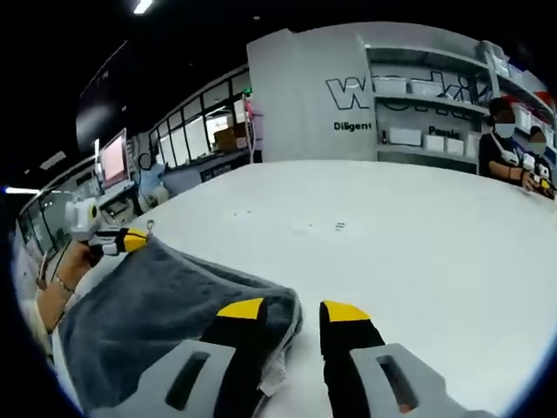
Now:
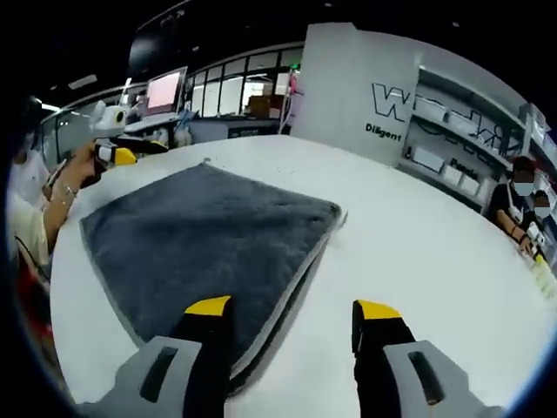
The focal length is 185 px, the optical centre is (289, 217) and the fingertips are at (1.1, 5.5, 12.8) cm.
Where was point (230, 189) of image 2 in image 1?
[174, 277]
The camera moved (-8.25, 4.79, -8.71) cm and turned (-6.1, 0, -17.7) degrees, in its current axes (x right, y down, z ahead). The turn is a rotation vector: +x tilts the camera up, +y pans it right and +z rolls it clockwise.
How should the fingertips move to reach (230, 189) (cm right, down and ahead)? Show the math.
Same point in image 1: (174, 277)
Lens distortion: too large to triangulate
Depth by eye ≈ 31.4 cm
Right of the camera ≈ -10.5 cm
Down from the camera ≈ -5.0 cm
From the fingertips = (right, down, depth) - fingertips = (-10.5, -5.0, 31.4) - (1.1, 5.5, 12.8) = (-11.6, -10.5, 18.6) cm
Would the fingertips close on that exact spot? no
